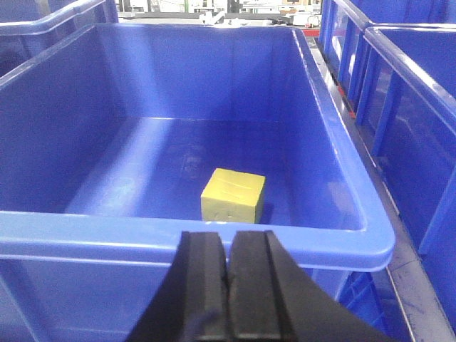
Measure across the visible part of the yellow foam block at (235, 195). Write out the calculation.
Physical size ~ 6.5 cm
Edge pixels: (202, 193), (262, 197)
Size in the image = sqrt((262 - 202)**2 + (197 - 193)**2) = 60 px
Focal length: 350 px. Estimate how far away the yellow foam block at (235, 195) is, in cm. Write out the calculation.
Distance = focal length * physical size / size in the image = 350 * 6.5 / 60 = 37.9 cm
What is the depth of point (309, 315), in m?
0.070
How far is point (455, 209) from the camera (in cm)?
32.2
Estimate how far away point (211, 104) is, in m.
0.642
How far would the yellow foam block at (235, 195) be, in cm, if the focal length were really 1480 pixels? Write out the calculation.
Distance = focal length * physical size / size in the image = 1480 * 6.5 / 60 = 160.3 cm
